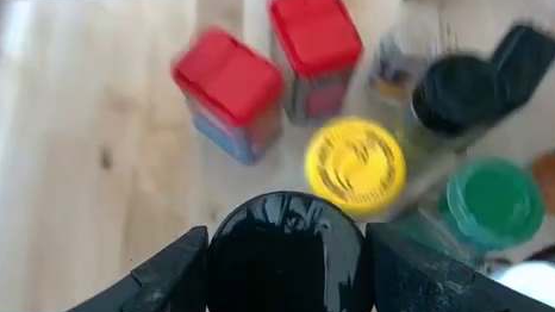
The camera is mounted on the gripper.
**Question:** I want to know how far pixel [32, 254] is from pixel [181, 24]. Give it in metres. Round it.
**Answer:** Around 0.23 metres.

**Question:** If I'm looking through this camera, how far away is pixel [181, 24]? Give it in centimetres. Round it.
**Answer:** It's 36 centimetres away.

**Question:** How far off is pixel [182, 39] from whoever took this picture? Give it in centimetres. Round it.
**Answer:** Roughly 35 centimetres.

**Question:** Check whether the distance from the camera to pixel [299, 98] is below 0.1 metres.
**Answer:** Nope.

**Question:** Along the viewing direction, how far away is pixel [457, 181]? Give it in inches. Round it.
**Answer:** Depth: 8 inches.

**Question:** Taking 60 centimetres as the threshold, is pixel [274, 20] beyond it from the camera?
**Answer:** Nope.

